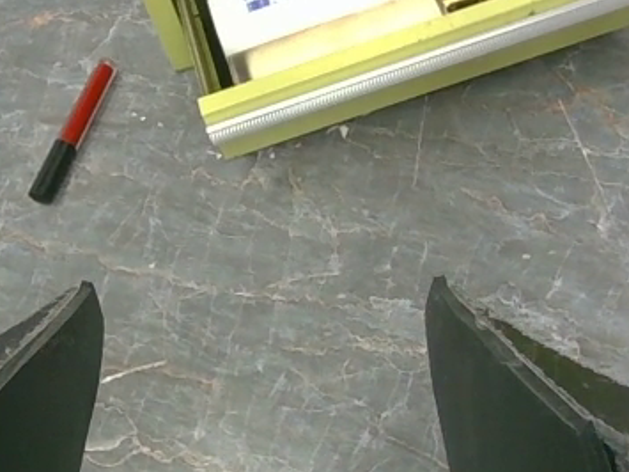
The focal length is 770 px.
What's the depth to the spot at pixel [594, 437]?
7.9 cm
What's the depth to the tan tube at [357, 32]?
39.5 cm
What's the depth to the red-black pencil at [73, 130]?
45.1 cm
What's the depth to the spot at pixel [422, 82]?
40.8 cm
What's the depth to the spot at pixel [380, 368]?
35.8 cm
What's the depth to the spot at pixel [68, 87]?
48.5 cm
